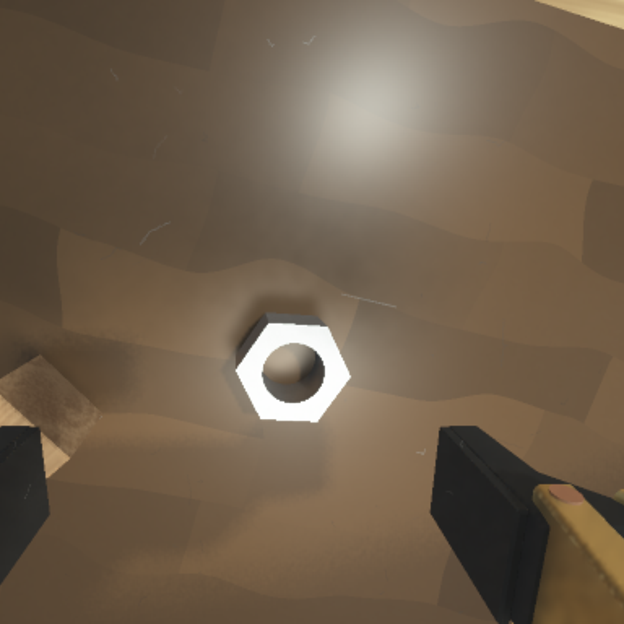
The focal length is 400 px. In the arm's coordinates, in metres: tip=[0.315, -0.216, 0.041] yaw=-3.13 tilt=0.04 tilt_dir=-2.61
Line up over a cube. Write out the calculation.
Cube: at (21, 405)
Going straight down, the gripper lands at: (239, 363)
Gap right in the image ≈ -0.075 m
Gap up in the image ≈ -0.004 m
Image right, in the arm's axes = (cos(yaw), sin(yaw)) = (cos(-3.13), sin(-3.13)) = (-1.000, -0.012)
Image up, in the arm's axes = (-sin(yaw), cos(yaw)) = (0.012, -1.000)
Move = gap right × image right + gap up × image up = -0.075 × (-1.000, -0.012) + (-0.004) × (0.012, -1.000) = (0.075, 0.005) m
Goal = tip + move = (0.315, -0.216) + (0.075, 0.005) = (0.390, -0.211) m
Distance to move = √(0.075² + 0.005²) = 0.075 m
Lined up before moving (within 0.02 m)? 0.075 ≥ 0.02, so no
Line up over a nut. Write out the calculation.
Nut: at (298, 394)
Going straight down, the gripper lands at: (239, 363)
Gap right in the image ≈ 0.024 m
Gap up in the image ≈ -0.009 m
Image right, in the arm's axes = (cos(yaw), sin(yaw)) = (cos(-3.13), sin(-3.13)) = (-1.000, -0.012)
Image up, in the arm's axes = (-sin(yaw), cos(yaw)) = (0.012, -1.000)
Move = gap right × image right + gap up × image up = 0.024 × (-1.000, -0.012) + (-0.009) × (0.012, -1.000) = (-0.024, 0.009) m
Goal = tip + move = (0.315, -0.216) + (-0.024, 0.009) = (0.291, -0.207) m
Distance to move = √((-0.024)² + 0.009²) = 0.026 m
Lined up before moving (within 0.02 m)? 0.026 ≥ 0.02, so no
